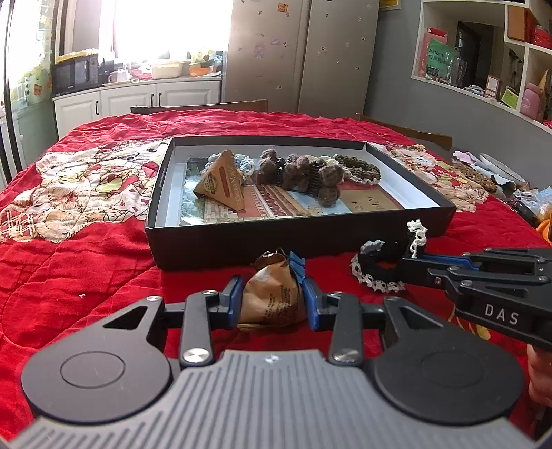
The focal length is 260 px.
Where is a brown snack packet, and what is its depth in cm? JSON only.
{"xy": [219, 183], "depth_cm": 24.8}
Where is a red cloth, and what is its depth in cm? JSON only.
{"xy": [106, 262], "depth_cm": 18.2}
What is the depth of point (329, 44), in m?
1.26
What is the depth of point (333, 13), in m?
1.14
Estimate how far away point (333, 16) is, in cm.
114.9
